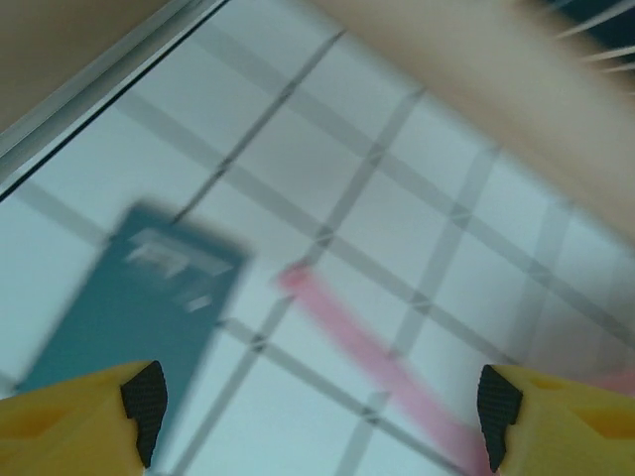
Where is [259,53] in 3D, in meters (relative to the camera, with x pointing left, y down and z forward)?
(0.053, -0.175, 0.366)

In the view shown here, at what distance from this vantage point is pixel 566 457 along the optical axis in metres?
0.06

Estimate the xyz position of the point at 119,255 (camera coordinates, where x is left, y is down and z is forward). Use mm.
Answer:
(133, 10, 265)

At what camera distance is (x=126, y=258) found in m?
0.27

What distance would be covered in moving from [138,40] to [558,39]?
1.172 ft

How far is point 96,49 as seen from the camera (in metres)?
0.31

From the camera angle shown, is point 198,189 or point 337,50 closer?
point 198,189

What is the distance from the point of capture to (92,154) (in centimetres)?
29.0

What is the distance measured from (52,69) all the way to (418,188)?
31.3 cm

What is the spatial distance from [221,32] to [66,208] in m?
0.21

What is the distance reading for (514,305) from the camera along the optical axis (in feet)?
1.19

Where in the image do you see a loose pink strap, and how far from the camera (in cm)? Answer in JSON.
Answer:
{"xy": [368, 357], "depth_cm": 30.5}

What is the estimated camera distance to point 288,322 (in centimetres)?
29.4

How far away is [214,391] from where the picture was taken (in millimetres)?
265

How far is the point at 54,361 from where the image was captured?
0.24 metres

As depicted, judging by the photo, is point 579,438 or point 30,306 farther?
point 30,306

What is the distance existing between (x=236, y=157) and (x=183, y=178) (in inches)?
1.88

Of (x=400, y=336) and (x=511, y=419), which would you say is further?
(x=400, y=336)
